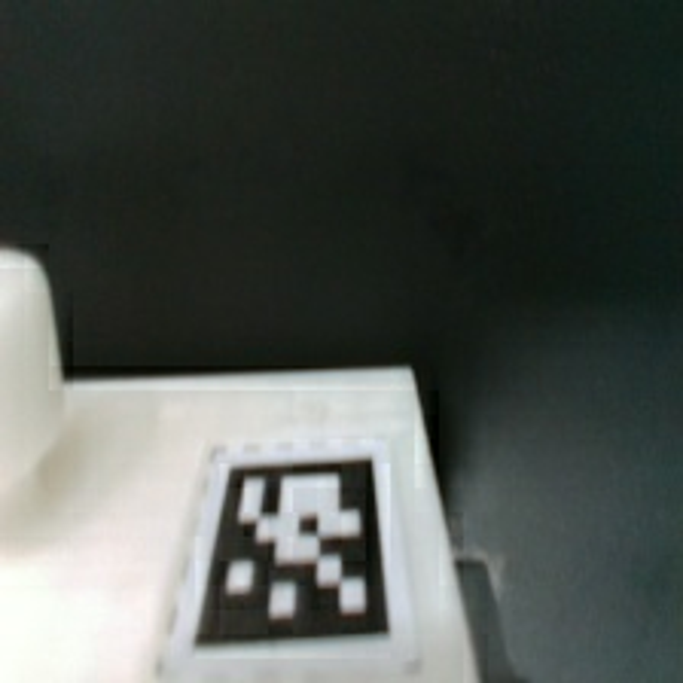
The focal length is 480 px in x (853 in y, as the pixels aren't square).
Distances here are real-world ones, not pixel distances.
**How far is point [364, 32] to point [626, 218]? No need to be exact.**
5 cm

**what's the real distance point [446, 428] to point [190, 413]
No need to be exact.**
4 cm

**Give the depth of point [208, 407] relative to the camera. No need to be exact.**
8 cm

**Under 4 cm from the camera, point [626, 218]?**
no

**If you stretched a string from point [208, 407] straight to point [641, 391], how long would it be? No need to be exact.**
8 cm

